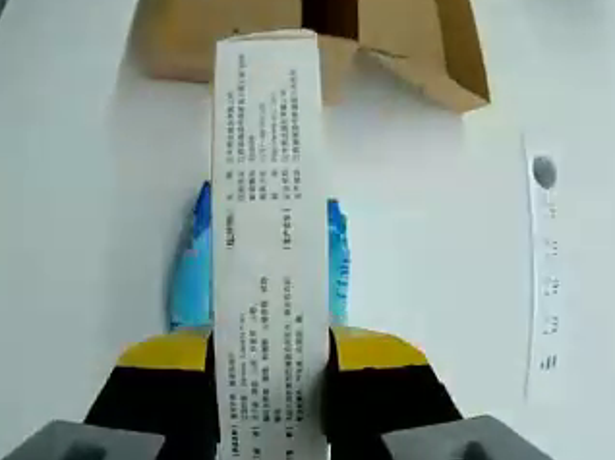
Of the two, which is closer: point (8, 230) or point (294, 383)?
point (294, 383)

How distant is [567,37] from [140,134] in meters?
0.588

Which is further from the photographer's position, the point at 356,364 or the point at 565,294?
the point at 565,294

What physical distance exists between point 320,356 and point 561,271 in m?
0.413

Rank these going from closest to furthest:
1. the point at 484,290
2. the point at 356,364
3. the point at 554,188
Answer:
1. the point at 356,364
2. the point at 484,290
3. the point at 554,188

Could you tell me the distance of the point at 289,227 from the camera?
9.6 centimetres

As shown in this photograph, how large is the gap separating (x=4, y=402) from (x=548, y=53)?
719 mm

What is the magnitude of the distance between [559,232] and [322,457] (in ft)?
1.377

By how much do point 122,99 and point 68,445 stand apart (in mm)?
314

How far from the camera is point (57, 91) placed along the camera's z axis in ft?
0.958

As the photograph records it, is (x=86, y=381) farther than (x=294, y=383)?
Yes

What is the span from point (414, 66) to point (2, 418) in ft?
1.442

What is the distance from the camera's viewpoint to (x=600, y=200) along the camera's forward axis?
43.0cm

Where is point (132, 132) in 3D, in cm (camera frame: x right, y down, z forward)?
(-14.4, -7.7, 30.6)

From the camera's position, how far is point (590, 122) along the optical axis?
0.448 metres

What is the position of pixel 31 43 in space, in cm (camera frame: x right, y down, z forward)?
(-25.9, -16.4, 28.9)

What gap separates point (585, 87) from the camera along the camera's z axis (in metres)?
0.457

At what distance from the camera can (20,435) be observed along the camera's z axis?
0.249 m

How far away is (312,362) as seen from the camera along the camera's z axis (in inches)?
3.73

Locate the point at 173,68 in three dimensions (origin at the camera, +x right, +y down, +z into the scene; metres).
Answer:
(-0.108, -0.128, 0.297)

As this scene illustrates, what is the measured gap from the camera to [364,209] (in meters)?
0.346

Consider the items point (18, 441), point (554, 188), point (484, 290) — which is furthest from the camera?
point (554, 188)

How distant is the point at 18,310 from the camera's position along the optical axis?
0.264 metres
